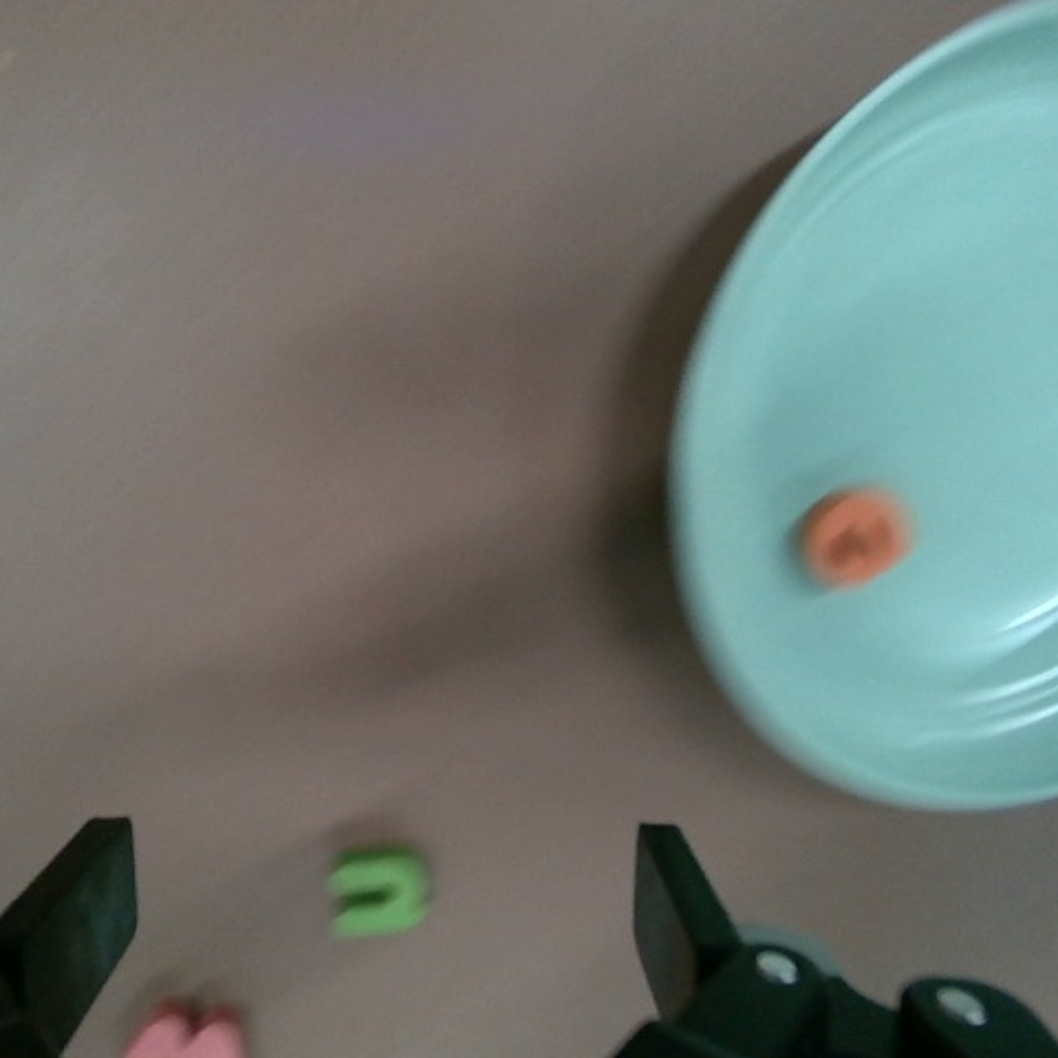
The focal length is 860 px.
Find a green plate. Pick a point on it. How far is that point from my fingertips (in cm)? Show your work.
Where the fingertips would meet: at (392, 843), depth ≈ 16.4 cm
Green plate: at (973, 289), depth ≈ 21.5 cm
Ahead = object depth − fingertip depth = 21.5 − 16.4 = 5.1 cm
Right of the fingertips ≈ 14.5 cm
Down from the fingertips ≈ -12.2 cm
Distance = √(ahead² + right² + down²) = √(5.1² + 14.5² + (-12.2)²) = 19.6 cm
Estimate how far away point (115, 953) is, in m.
0.141
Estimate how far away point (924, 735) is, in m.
0.243
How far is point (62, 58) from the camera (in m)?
0.183
